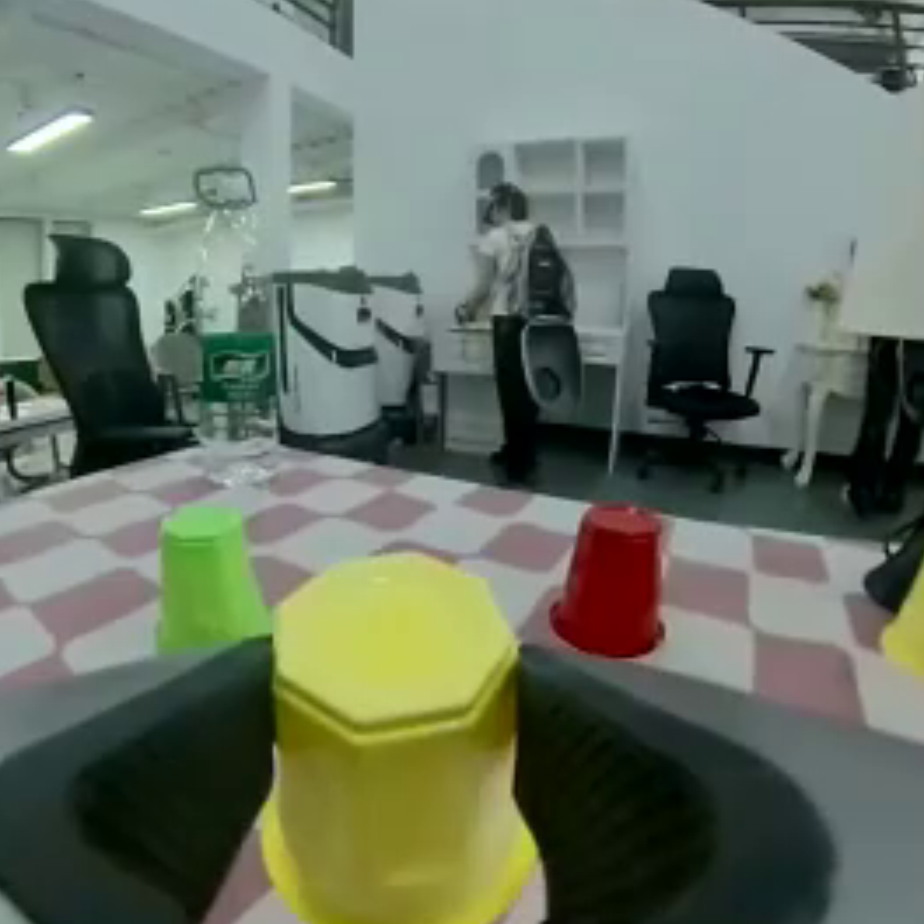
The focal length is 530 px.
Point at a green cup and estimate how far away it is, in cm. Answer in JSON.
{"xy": [201, 572], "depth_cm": 27.4}
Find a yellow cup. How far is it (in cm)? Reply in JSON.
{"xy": [393, 736], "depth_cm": 7.2}
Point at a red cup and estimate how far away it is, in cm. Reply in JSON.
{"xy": [617, 579], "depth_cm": 28.5}
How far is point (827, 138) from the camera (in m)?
2.398
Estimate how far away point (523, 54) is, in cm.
304.7
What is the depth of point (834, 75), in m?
2.294
